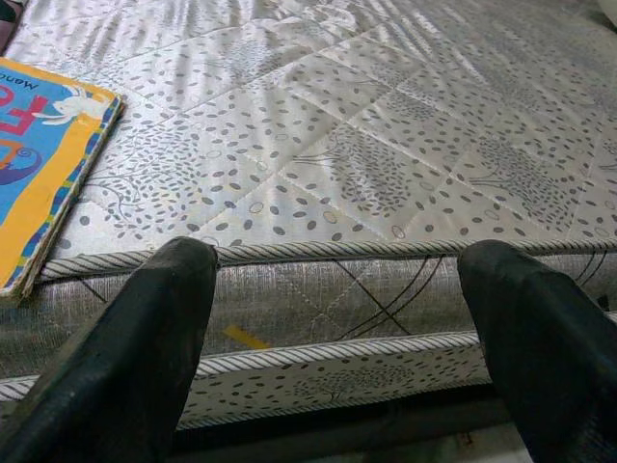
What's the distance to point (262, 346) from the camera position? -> Roughly 247 mm from the viewpoint.
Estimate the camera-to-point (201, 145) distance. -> Roughly 291 mm.
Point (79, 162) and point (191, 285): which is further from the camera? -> Point (79, 162) is further away.
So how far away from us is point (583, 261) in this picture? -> The depth is 294 mm.
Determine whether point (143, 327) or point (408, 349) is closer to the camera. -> Looks like point (143, 327).
